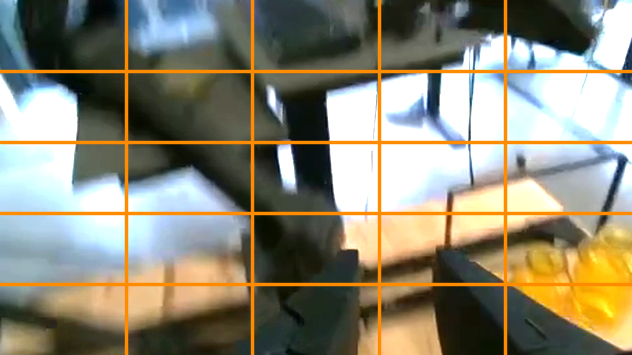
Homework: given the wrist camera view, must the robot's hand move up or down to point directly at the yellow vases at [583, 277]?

down

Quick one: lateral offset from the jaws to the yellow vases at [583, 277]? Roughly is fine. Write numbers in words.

right: twenty-two centimetres

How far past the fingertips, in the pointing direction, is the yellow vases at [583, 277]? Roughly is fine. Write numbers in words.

twenty-nine centimetres

